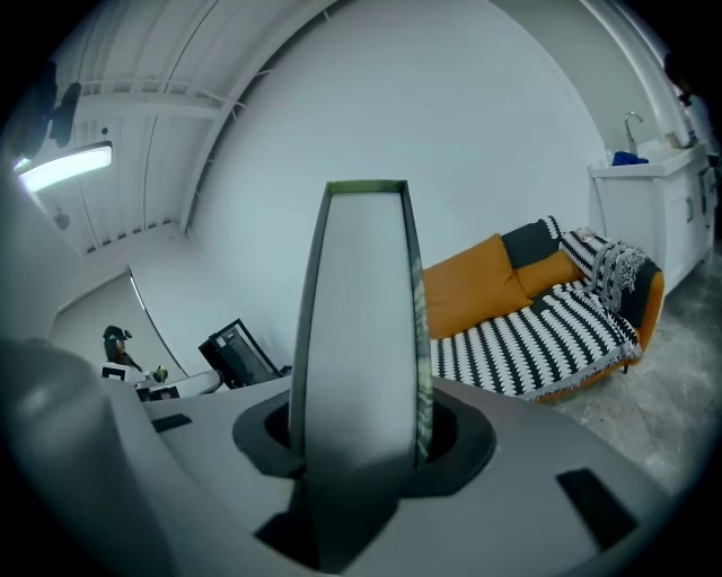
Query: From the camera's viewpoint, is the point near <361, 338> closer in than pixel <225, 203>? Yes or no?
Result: yes
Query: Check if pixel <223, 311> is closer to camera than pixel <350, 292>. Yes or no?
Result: no
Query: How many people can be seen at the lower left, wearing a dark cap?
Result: Just one.
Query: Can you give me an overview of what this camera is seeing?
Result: This is a wide, fisheye view of a white-walled room, with part of the grey gripper filling the bottom and a tall, pale panel standing up in the middle. Furniture with cushions and a patterned throw is on the right, near a white cabinet. On the left there is a bright ceiling light, and someone is visible in the distance.
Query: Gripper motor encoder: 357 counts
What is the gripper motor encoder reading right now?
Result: 357 counts.
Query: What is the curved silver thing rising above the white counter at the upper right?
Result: It is a faucet.
